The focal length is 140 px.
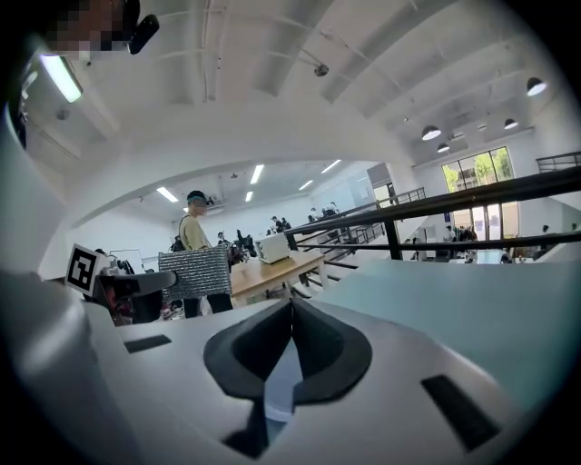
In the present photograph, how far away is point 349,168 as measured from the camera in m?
5.305

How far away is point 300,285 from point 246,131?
263.5cm

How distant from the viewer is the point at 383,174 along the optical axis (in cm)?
450.0

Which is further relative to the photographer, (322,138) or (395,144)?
(395,144)

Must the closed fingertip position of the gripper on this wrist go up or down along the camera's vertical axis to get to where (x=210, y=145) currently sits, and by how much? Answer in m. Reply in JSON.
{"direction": "up", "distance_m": 1.327}

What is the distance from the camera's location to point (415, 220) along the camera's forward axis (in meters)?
3.737

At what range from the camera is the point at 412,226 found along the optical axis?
3.434 m

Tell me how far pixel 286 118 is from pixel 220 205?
4.481m

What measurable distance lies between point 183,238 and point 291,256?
3.491ft

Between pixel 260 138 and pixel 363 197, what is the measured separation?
4691 mm

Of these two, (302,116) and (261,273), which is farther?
(302,116)

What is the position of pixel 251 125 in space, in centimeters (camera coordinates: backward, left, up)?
(-191.8, 68.3, 178.9)

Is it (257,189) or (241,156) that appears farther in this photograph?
(257,189)

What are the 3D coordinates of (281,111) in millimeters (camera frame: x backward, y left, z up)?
(-2168, 210, 2366)

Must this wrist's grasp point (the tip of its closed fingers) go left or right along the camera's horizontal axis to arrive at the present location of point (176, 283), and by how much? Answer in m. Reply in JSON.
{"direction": "left", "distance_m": 0.188}

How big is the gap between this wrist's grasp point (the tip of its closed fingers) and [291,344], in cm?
33.4

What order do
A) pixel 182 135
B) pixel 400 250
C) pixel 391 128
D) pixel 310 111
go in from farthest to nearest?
pixel 391 128
pixel 310 111
pixel 182 135
pixel 400 250

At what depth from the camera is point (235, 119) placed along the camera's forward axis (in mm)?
1813

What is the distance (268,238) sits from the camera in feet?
4.511

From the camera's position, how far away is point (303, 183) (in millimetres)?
5976

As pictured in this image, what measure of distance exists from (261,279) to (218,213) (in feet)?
17.583

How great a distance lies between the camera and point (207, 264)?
0.714 ft

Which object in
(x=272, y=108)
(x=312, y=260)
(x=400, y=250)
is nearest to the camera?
(x=400, y=250)

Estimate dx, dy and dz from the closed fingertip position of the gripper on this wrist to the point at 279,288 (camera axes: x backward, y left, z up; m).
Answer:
(-2.441, 0.254, -1.038)

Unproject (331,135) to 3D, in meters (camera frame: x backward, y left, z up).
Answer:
(-2.619, -0.868, 2.140)

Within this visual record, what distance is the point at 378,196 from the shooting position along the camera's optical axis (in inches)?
194.83

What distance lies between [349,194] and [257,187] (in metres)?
3.933
